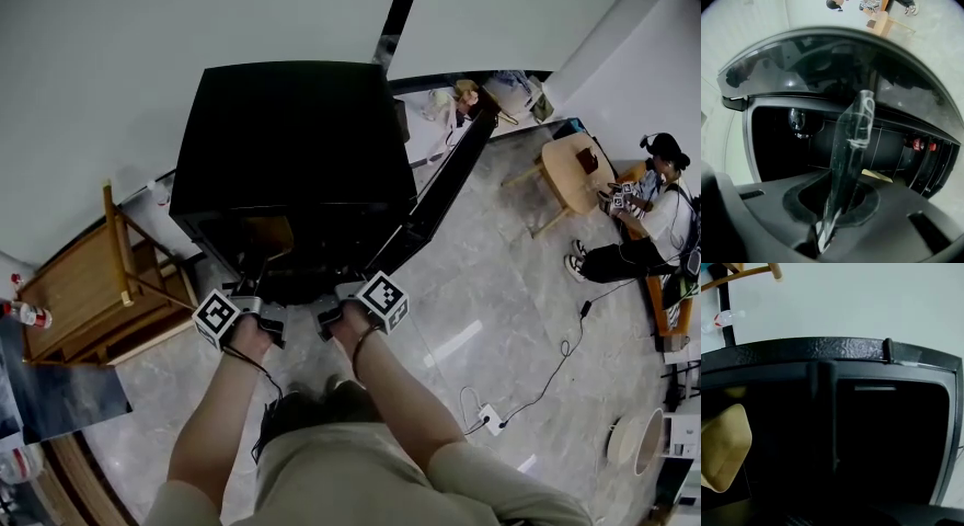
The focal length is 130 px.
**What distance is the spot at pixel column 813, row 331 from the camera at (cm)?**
58.6 centimeters.

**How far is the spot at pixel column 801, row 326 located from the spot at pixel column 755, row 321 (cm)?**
22.0 centimeters.

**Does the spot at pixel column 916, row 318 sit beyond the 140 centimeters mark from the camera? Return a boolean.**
False

